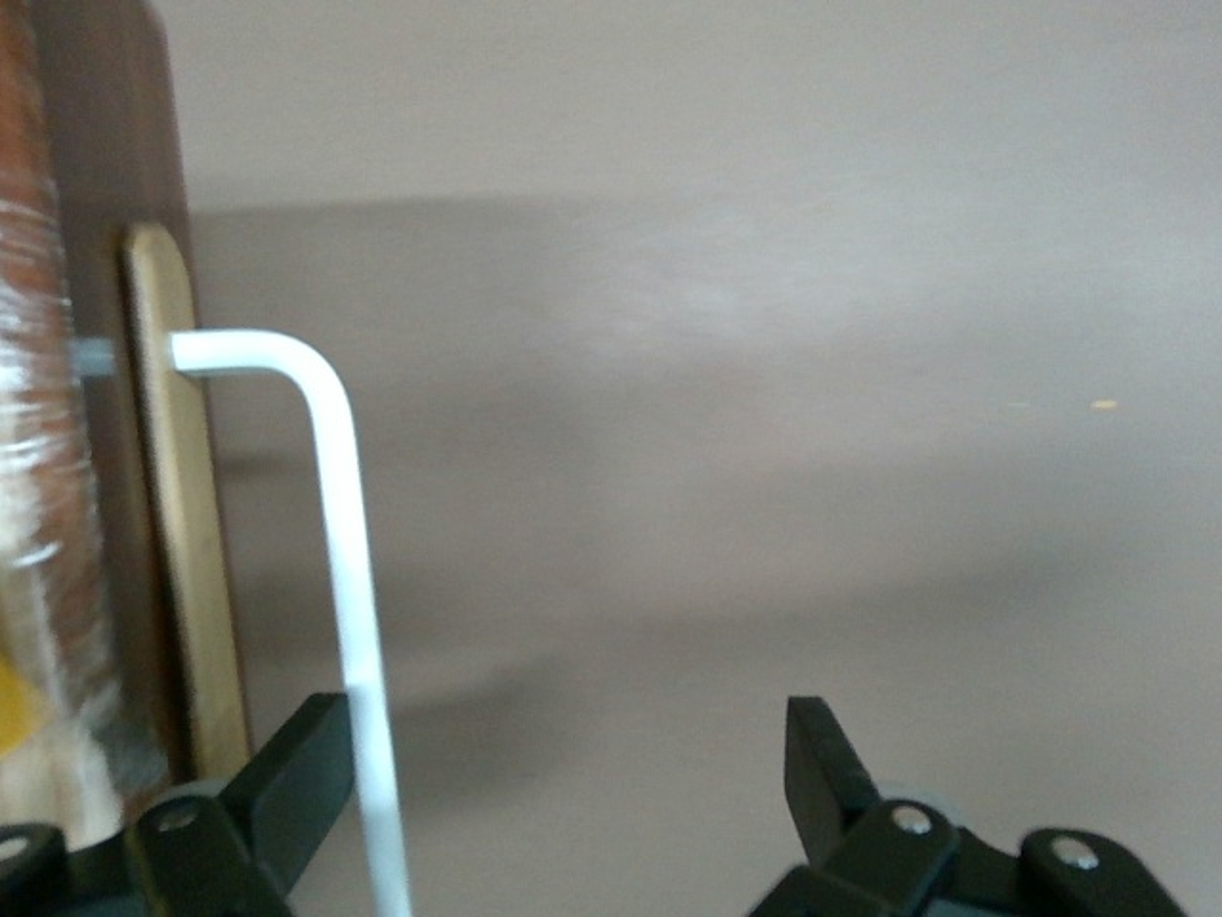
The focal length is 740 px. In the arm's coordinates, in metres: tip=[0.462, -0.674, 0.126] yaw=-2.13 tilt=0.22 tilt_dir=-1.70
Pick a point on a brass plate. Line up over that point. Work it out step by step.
Brass plate: at (176, 440)
Going straight down, the gripper lands at: (524, 624)
Error right in the picture ≈ -0.081 m
Error up in the picture ≈ 0.069 m
Picture right, in the arm's axes = (cos(yaw), sin(yaw)) = (cos(-2.13), sin(-2.13)) = (-0.531, -0.848)
Picture up, in the arm's axes = (-sin(yaw), cos(yaw)) = (0.848, -0.531)
Move = error right × picture right + error up × picture up = -0.081 × (-0.531, -0.848) + 0.069 × (0.848, -0.531) = (0.102, 0.032) m
Target = tip + move = (0.462, -0.674) + (0.102, 0.032) = (0.564, -0.642) m
Length of the move = √(0.102² + 0.032²) = 0.107 m
Lined up before the move (within 0.02 m)? 0.107 ≥ 0.02, so no
